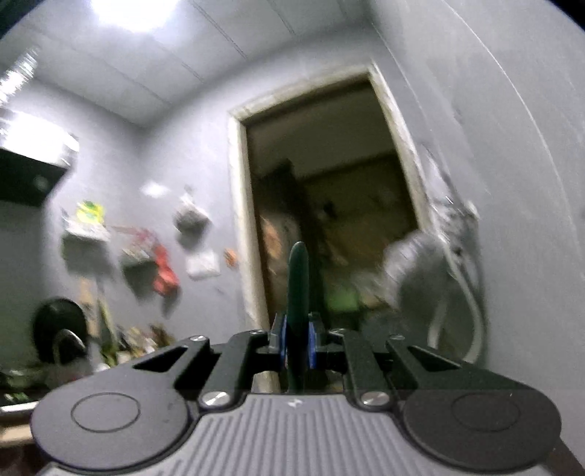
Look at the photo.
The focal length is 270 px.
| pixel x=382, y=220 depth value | 2.18 m |
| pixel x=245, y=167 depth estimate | 1.24 m |
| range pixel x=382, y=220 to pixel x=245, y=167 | 1.35 m |
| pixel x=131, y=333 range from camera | 1.21 m |
